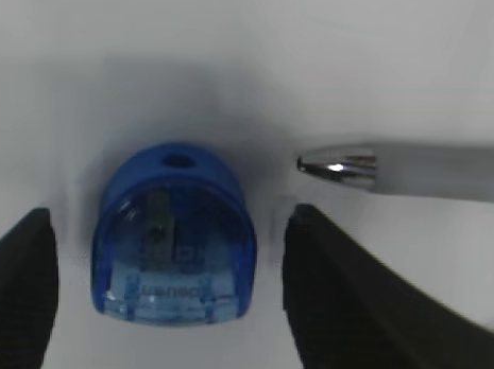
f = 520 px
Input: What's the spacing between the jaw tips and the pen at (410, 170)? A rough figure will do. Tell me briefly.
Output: Approximately 56 mm.
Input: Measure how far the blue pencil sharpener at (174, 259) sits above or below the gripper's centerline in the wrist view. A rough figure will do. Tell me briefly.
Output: 3 mm down in the wrist view.
